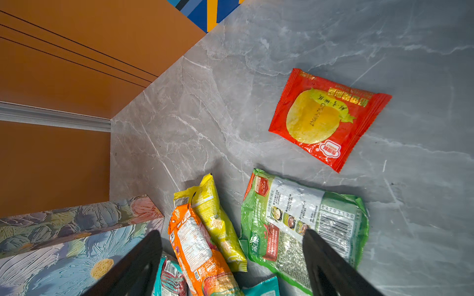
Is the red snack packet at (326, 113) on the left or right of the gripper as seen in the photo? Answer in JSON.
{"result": "right"}

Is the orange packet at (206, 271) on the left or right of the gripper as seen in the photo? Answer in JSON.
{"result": "left"}

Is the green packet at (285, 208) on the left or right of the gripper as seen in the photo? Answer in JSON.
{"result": "right"}

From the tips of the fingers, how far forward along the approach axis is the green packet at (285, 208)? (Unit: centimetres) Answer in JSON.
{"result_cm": 9.4}

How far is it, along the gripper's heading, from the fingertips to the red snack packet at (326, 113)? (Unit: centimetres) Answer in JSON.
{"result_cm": 12.3}

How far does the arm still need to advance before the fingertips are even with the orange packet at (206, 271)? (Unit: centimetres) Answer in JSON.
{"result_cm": 7.4}

